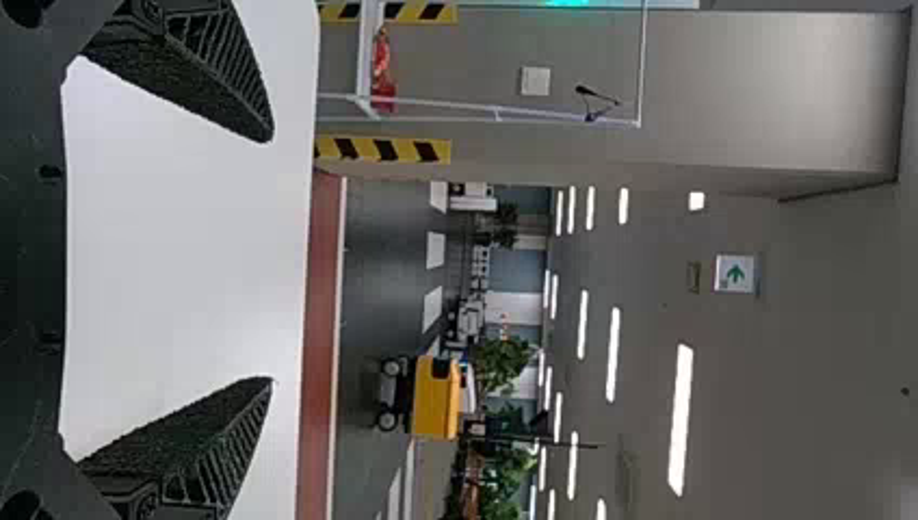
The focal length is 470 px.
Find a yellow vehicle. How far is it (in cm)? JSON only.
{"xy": [423, 380], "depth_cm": 434.0}
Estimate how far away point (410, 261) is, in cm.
578.4
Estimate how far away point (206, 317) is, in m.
0.412
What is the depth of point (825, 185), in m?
2.215
